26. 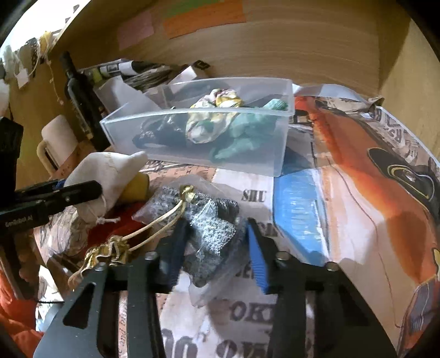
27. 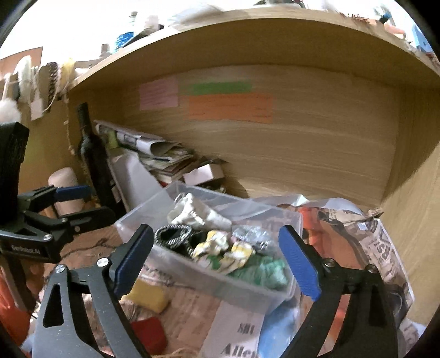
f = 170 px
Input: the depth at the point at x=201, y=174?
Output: 377 mm
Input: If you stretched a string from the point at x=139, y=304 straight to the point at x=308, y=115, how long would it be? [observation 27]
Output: 443 mm
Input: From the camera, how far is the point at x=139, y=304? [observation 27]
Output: 170 mm
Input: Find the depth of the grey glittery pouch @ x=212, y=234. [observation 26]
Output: 100 mm
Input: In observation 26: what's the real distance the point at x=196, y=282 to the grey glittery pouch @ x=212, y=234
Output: 34 mm
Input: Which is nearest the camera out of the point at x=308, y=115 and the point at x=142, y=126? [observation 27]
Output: The point at x=308, y=115
